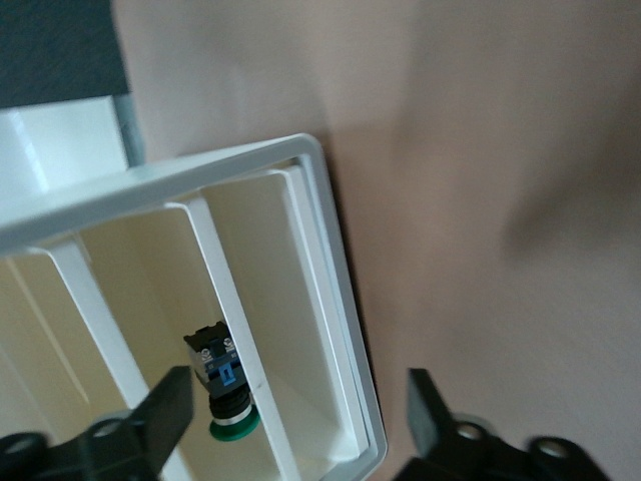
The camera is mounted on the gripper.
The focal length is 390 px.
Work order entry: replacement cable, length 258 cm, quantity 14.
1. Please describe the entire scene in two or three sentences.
A pale container with several compartments rests on a beige-toned surface, and one compartment holds a black component with a blue detail and a green end. Two black gripper fingers extend into view from the bottom of the image. A dark area and a bright whitish area appear in the upper left corner.
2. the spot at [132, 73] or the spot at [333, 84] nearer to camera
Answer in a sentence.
The closer one is the spot at [333, 84].
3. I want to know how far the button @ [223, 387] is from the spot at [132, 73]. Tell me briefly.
Around 483 millimetres.
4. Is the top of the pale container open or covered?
It is open.
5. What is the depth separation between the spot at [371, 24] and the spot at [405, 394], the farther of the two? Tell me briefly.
Close to 89 millimetres.
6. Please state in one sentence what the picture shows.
The picture shows a pale, divided container holding a black component with a green end, with two dark gripper fingers visible at the bottom edge.
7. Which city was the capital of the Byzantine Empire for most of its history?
Constantinople was the capital of the Byzantine Empire for most of its history.
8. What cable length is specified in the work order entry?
The specified cable length is 258 cm.
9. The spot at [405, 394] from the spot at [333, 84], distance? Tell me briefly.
Close to 220 millimetres.
